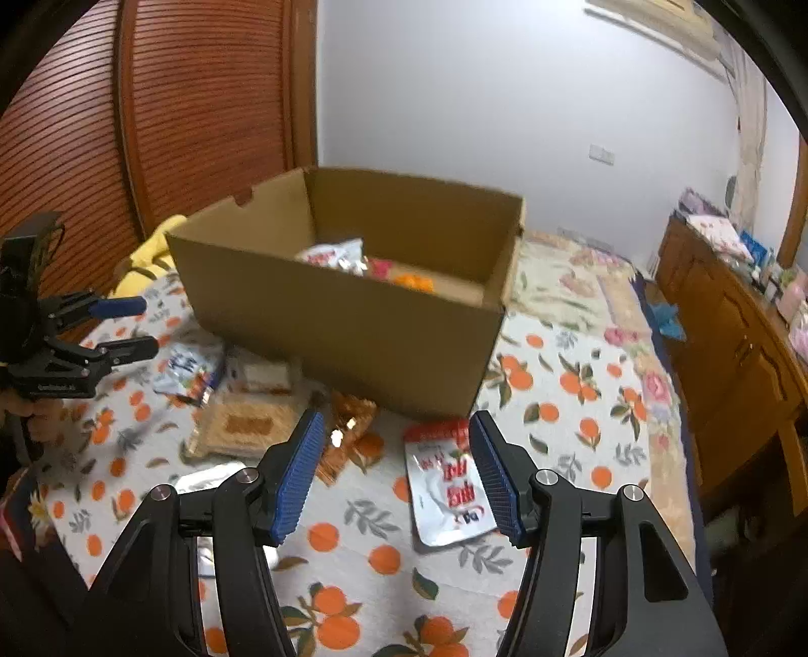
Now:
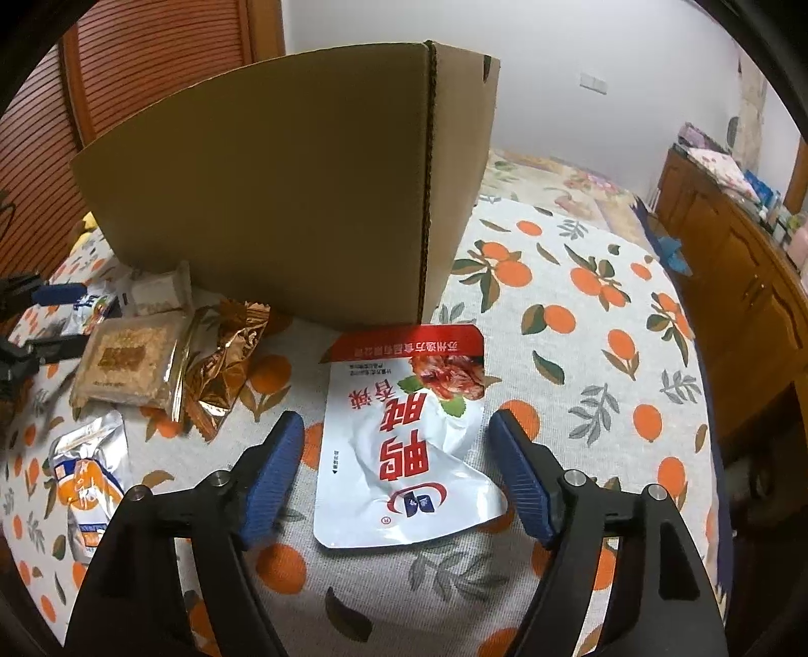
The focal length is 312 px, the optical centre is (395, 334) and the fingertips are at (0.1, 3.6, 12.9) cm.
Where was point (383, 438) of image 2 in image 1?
[446, 485]
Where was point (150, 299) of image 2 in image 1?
[261, 379]
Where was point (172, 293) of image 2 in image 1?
[284, 378]
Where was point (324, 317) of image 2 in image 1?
[401, 407]
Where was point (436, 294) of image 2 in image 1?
[475, 396]
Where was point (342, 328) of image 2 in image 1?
[414, 416]
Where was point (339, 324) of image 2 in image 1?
[411, 413]
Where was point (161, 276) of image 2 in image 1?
[273, 363]
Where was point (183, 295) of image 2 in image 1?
[292, 381]
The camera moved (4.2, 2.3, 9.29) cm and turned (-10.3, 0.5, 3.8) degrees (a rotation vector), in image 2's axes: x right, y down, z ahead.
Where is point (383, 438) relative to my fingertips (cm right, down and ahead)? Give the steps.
Match in image 1: (446, 485)
Lens distortion: too large to triangulate
Depth: about 10.8 cm
Right of the camera = (x - centre x) * depth / focal length = (383 - 395) * 10.8 / 312 = -0.4 cm
Down from the camera = (y - centre y) * depth / focal length = (438 - 334) * 10.8 / 312 = 3.6 cm
Offset = (right, down, depth) - fingertips = (-0.4, 3.6, 10.8) - (0.1, 3.6, 12.9) = (-0.5, 0.0, -2.1) cm
Between the fingers? yes
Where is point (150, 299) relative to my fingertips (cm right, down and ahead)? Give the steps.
Match in image 1: (261, 379)
Lens distortion: too large to triangulate
Depth: about 14.8 cm
Right of the camera: about -15.2 cm
Down from the camera: about -2.2 cm
Offset = (right, down, depth) - fingertips = (-15.2, -2.2, 14.8) - (0.1, 3.6, 12.9) = (-15.3, -5.8, 1.9) cm
Between the fingers? no
